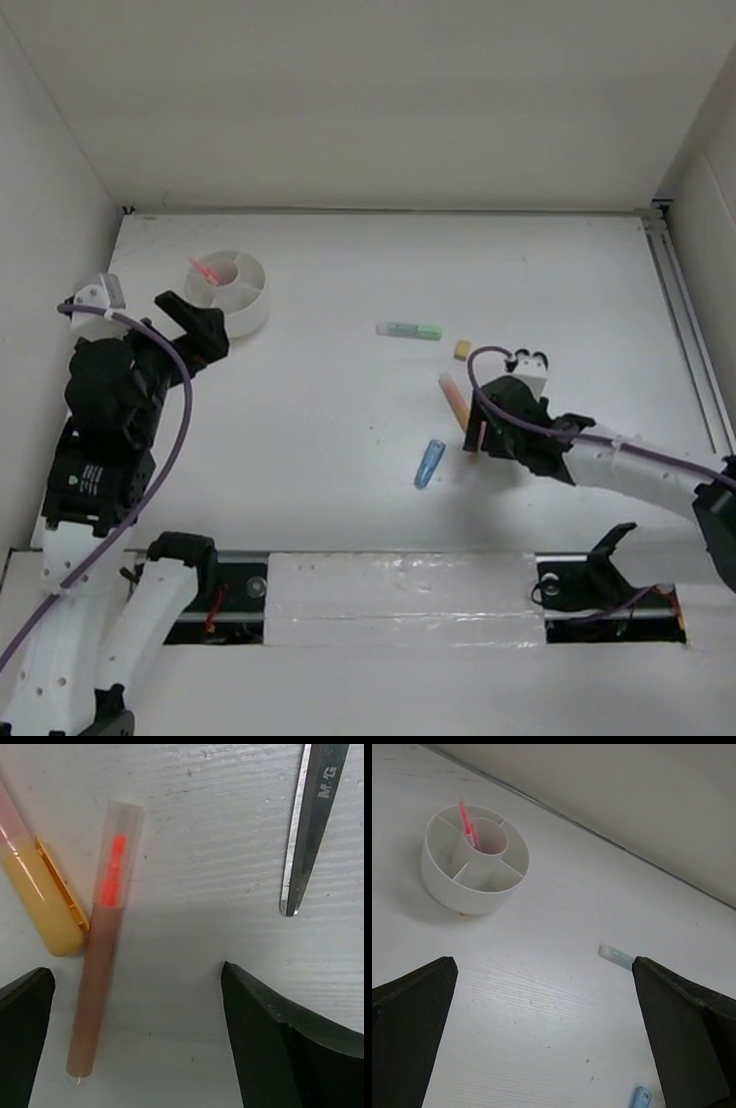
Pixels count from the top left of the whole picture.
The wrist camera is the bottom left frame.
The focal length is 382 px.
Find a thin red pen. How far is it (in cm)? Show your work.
Position in the image: (99, 941)
Edges: (81, 1077), (127, 804)
Apparent size = sqrt((127 - 81)**2 + (1077 - 804)**2) = 277 px
True size ~ 11.7 cm
Distance from the camera = focal length * true size / apparent size = 382 * 11.7 / 277 = 16.1 cm
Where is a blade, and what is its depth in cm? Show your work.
Position in the image: (316, 798)
Edges: (294, 797), (331, 805)
Apparent size = sqrt((331 - 294)**2 + (805 - 797)**2) = 38 px
True size ~ 1.2 cm
Distance from the camera = focal length * true size / apparent size = 382 * 1.2 / 38 = 12.1 cm
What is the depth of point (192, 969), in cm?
15.1
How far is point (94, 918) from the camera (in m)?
0.147
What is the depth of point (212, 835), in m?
0.139
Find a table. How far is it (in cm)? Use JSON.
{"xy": [136, 972], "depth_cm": 15.5}
